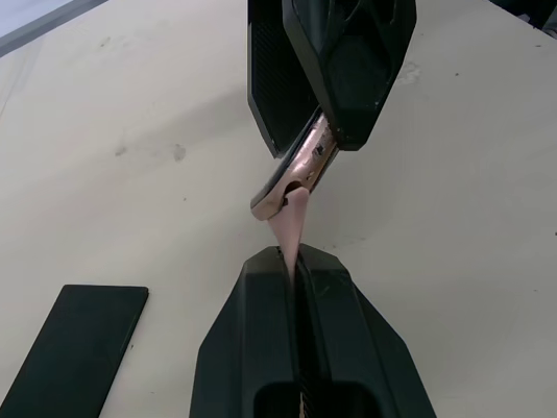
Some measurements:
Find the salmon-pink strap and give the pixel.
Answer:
(290, 225)
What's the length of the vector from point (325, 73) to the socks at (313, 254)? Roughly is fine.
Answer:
not in frame
